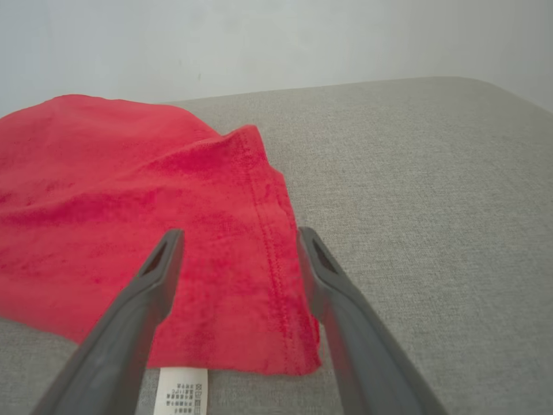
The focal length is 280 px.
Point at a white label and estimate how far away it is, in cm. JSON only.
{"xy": [181, 391], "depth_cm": 13.4}
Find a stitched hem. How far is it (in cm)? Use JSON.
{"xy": [273, 259], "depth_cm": 17.0}
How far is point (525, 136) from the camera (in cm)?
25.5
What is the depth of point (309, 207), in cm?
20.5
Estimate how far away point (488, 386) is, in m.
0.13
